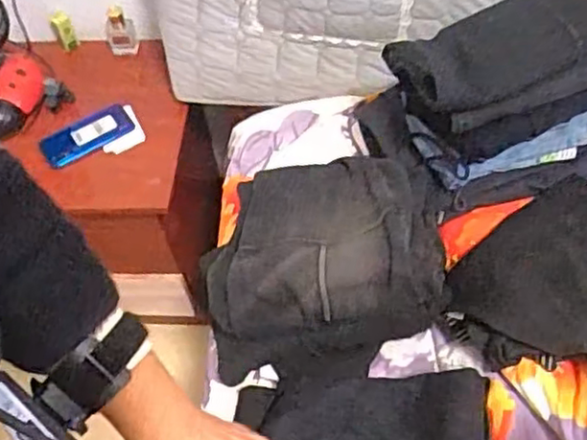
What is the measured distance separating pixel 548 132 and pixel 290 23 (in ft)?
1.40

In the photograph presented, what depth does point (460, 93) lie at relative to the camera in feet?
2.78

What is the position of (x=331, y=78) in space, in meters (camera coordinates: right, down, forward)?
(0.062, -0.232, 1.131)

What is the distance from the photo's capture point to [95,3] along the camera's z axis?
122.1 centimetres

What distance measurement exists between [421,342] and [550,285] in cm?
18.9

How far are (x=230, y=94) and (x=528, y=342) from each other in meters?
0.64

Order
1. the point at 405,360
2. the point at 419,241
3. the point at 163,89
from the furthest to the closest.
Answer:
the point at 163,89, the point at 405,360, the point at 419,241

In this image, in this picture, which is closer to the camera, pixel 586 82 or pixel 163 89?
pixel 586 82

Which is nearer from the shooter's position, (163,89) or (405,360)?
(405,360)

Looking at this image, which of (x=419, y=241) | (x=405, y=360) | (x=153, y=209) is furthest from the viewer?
(x=153, y=209)

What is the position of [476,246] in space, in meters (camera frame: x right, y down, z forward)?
(0.239, 0.035, 0.895)

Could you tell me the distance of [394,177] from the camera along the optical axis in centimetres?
89.9

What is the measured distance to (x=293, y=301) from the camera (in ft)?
2.79

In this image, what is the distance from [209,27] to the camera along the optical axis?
3.566 ft

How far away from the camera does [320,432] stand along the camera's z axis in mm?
793

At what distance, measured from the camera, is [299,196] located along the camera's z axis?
94.5cm

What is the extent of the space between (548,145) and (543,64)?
0.358 feet

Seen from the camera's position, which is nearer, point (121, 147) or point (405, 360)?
point (405, 360)

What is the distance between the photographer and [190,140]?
137.2 cm

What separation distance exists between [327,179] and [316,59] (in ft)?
0.87

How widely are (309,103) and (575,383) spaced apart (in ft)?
2.03

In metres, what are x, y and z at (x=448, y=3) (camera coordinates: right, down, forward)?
(0.232, -0.325, 1.038)

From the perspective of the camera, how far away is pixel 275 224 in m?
0.93
